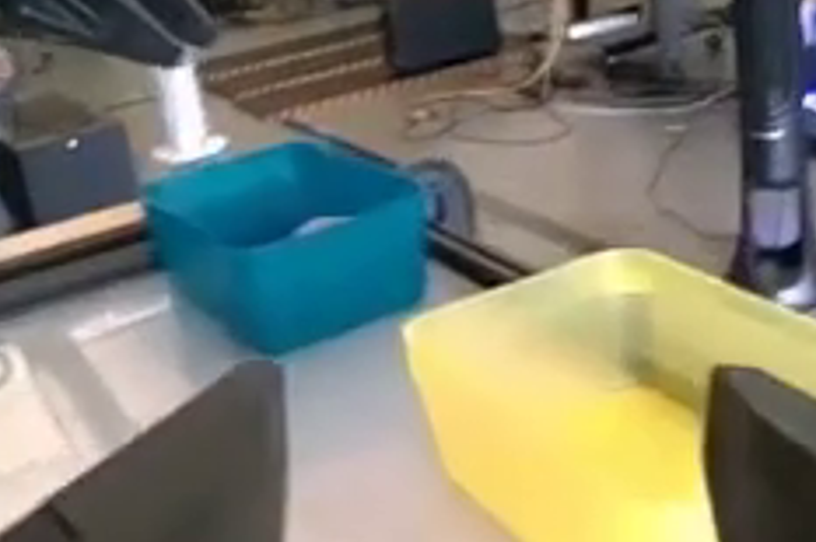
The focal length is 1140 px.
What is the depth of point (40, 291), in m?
0.763
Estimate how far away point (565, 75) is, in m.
4.673
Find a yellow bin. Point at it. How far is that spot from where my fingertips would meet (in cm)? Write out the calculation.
Where the fingertips would meet: pixel (487, 425), depth ≈ 10.9 cm
Yellow bin: pixel (562, 361), depth ≈ 52.2 cm
Forward = object depth - fingertip depth = 52.2 - 10.9 = 41.3 cm
Right of the fingertips ≈ 7.4 cm
Down from the fingertips ≈ 4.1 cm
Straight-line distance = √(forward² + right² + down²) = √(41.3² + 7.4² + 4.1²) = 42.2 cm
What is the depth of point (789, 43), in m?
2.461
